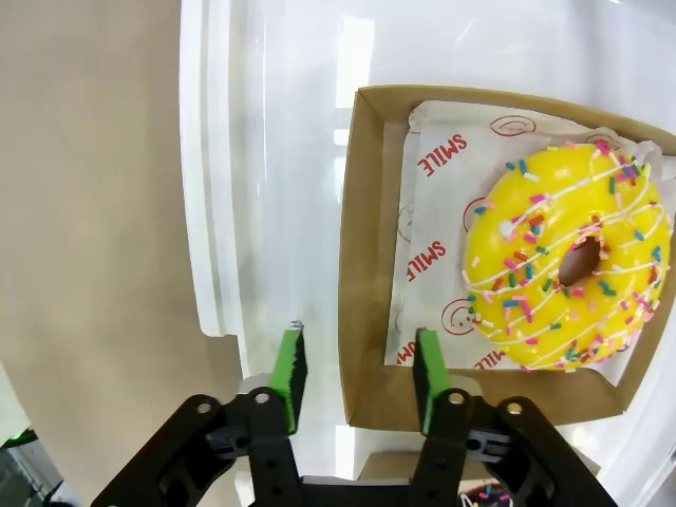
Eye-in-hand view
the depth at the box @ (364,243) (m)? Roughly is fine. Return JSON.
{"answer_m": 0.14}
At what distance from the camera does the surface at (617,44) appear (m)? Roughly is fine. Return JSON.
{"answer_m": 0.11}
Taking depth into account, what's the distance between the surface at (617,44) and the surface at (459,227) (m)? Roughly is fine. Return JSON.
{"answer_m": 0.11}
Please compute the straight-line distance between the surface at (415,91) and the box @ (364,243). Answer in m. Roughly is fine. Return JSON.
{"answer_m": 0.06}
How much distance lies between the surface at (495,17) and the surface at (541,91), point to point (m)? Roughly is fine. Return JSON.
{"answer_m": 0.03}
Which is the more distant of the surface at (195,85) and the surface at (459,227)? Return JSON.
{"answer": "surface at (459,227)"}
